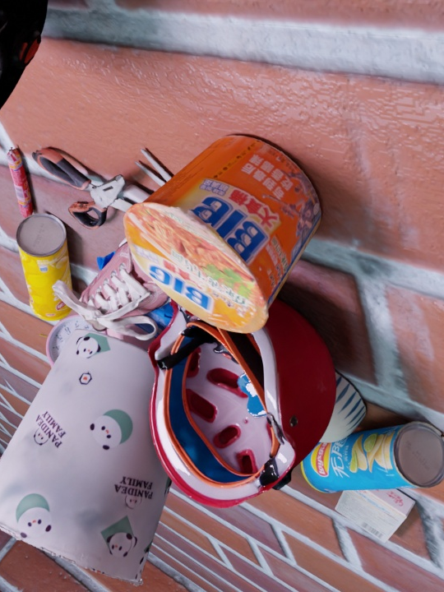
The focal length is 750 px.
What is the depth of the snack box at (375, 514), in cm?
104.5
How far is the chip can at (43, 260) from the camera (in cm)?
111.4
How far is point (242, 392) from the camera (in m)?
0.738
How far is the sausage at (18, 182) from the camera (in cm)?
100.5
